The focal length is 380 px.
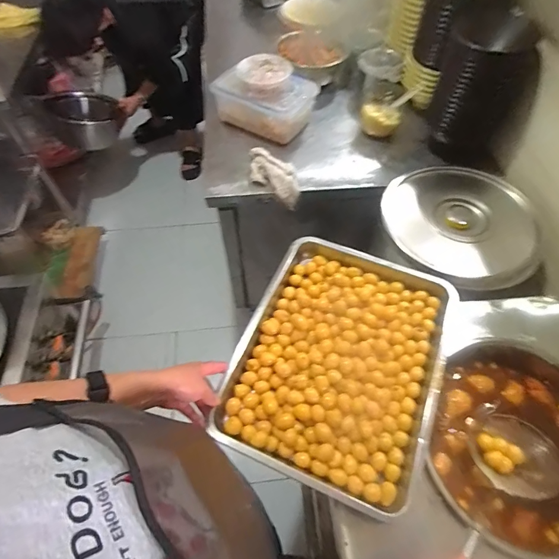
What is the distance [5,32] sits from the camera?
149.3 cm

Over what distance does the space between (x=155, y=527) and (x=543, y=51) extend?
111.8 cm

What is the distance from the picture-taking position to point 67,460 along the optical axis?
25.2cm

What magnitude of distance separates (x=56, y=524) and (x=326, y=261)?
66.1 centimetres

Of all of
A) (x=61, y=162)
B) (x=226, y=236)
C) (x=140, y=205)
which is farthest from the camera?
(x=140, y=205)

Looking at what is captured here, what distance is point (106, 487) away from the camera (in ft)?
0.82

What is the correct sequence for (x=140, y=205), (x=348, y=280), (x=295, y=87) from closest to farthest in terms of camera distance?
1. (x=348, y=280)
2. (x=295, y=87)
3. (x=140, y=205)

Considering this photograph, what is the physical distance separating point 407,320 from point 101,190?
6.343 ft

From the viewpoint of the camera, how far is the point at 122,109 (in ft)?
5.81

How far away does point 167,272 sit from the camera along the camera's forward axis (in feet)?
6.95

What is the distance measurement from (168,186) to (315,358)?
5.872ft

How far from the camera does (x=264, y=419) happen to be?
63.7 centimetres

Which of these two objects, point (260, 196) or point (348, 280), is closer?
point (348, 280)

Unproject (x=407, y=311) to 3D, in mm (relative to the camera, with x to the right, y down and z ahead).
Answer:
(251, 63, 743)

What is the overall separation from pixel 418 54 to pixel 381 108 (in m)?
0.16

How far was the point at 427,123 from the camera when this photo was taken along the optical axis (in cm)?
108.1

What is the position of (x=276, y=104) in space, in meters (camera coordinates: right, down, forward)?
(-0.009, -0.458, 0.994)

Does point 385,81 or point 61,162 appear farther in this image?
point 61,162

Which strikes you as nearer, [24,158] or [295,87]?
[295,87]

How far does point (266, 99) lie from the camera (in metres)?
1.00

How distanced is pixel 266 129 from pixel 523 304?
2.457 feet

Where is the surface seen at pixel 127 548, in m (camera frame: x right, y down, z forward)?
(-0.094, 0.166, 0.234)

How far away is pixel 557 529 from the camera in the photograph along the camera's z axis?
619mm
